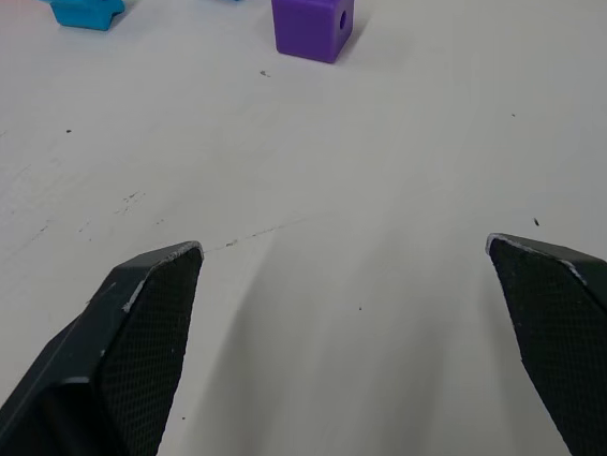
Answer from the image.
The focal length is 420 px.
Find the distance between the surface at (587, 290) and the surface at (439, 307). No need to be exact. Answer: approx. 6 cm
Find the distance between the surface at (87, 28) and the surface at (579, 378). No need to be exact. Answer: approx. 25 cm
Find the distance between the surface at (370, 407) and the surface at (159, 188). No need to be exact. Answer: approx. 11 cm
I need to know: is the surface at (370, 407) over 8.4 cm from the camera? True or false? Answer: true
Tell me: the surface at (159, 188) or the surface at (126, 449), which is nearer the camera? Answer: the surface at (126, 449)
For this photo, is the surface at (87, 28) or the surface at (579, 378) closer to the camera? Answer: the surface at (579, 378)
